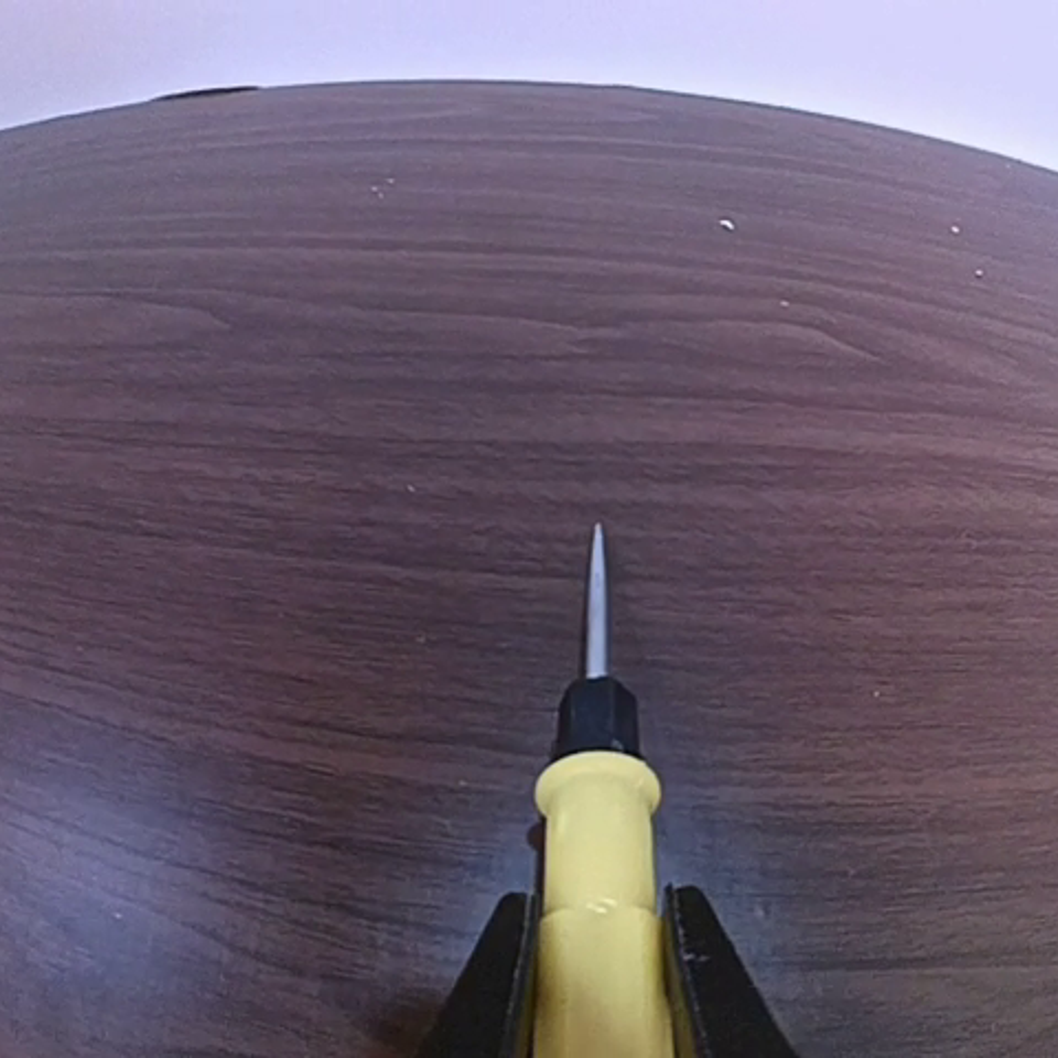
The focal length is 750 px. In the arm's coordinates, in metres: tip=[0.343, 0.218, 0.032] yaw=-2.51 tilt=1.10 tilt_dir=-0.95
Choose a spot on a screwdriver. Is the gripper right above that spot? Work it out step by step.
Screwdriver: pixel (600, 992)
Spot straight below the gripper: (600, 924)
Offset right in the image ≈ 0.000 m
Offset up in the image ≈ -0.011 m
Image right, in the arm's axes = (cos(yaw), sin(yaw)) = (cos(-2.51), sin(-2.51)) = (-0.807, -0.590)
Image up, in the arm's axes = (-sin(yaw), cos(yaw)) = (0.590, -0.807)
Move = offset right * image right + offset up * image up = 0.000 * (-0.807, -0.590) + (-0.011) * (0.590, -0.807) = (-0.006, 0.009) m
New position = tip + move = (0.343, 0.218) + (-0.006, 0.009) = (0.337, 0.227) m
Length of the move = sqrt((-0.006)^2 + 0.009^2) = 0.011 m
Lined up (within 0.02 m)? 0.011 < 0.02, so yes
